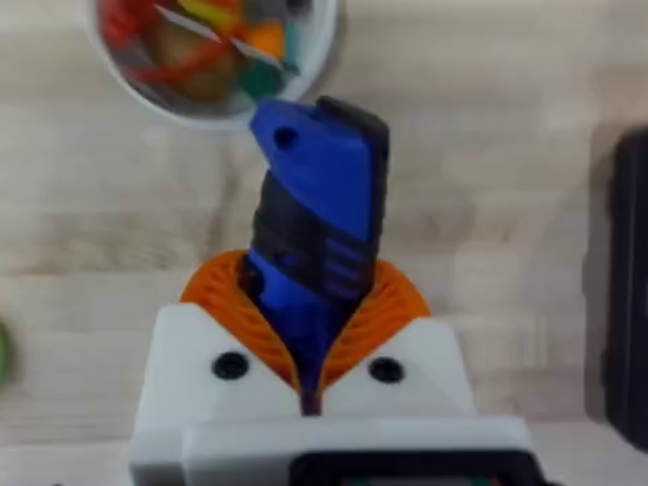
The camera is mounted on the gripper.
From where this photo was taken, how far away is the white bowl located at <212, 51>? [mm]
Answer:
~314 mm
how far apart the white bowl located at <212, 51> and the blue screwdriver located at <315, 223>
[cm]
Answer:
~21.3 cm
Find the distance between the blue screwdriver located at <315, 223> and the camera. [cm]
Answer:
~15.1 cm
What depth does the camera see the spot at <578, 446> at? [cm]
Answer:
~42.3 cm
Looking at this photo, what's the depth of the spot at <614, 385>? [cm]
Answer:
~40.2 cm
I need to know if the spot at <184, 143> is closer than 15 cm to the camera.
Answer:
no
